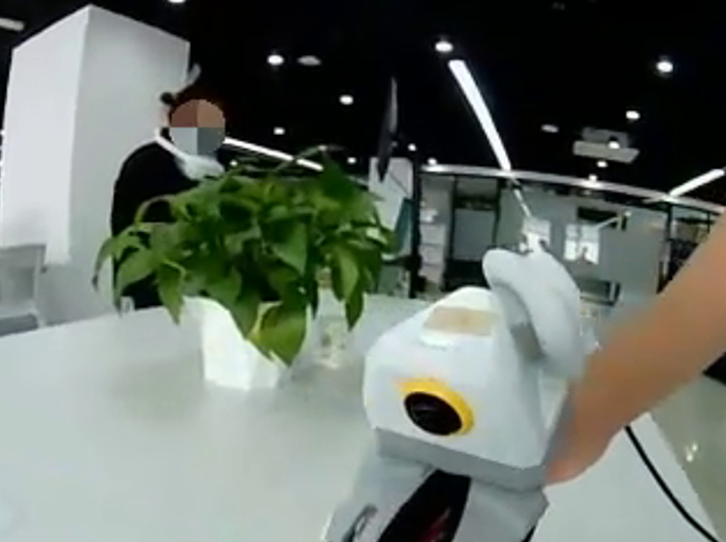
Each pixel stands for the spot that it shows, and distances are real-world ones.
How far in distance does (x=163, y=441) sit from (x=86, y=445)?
0.082 metres

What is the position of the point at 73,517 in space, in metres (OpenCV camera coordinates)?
(-0.218, 0.185, 0.290)

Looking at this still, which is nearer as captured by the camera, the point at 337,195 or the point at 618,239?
the point at 337,195

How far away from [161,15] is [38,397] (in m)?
3.688

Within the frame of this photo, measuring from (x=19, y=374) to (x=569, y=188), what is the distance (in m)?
5.973

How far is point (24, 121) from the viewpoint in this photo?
9.430 ft

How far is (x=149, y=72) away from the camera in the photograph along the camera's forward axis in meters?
3.210

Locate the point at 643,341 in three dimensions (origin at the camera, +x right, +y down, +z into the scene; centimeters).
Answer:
(14.9, 3.0, 22.5)

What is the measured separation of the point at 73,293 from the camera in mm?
2741

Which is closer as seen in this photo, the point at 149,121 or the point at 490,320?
the point at 490,320

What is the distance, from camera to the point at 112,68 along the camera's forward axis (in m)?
2.895

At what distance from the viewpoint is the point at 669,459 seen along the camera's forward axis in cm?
51.4

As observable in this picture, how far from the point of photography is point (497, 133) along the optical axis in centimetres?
554.9

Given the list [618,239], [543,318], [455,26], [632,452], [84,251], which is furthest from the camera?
[618,239]

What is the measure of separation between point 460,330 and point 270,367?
1.739 ft

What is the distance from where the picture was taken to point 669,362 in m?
0.219

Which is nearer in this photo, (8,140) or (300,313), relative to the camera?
(300,313)

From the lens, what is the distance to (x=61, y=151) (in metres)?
2.708

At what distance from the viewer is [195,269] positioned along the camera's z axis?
0.561 meters

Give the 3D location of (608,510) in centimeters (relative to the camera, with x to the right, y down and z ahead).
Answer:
(25.0, 21.4, 39.1)

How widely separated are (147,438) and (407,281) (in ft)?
5.585

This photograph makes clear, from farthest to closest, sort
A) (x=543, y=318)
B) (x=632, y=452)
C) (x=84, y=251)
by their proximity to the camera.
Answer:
(x=84, y=251), (x=632, y=452), (x=543, y=318)

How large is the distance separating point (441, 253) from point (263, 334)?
206.20 inches
